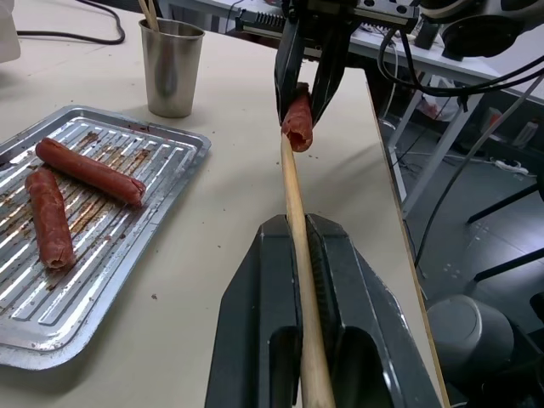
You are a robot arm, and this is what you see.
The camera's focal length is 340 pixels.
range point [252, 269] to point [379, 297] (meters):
0.03
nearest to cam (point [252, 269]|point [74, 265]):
point [252, 269]
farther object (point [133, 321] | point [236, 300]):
point [133, 321]
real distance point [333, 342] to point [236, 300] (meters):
0.02
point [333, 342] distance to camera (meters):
0.06
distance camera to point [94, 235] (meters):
0.21
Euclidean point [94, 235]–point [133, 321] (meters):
0.07
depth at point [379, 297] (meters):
0.07
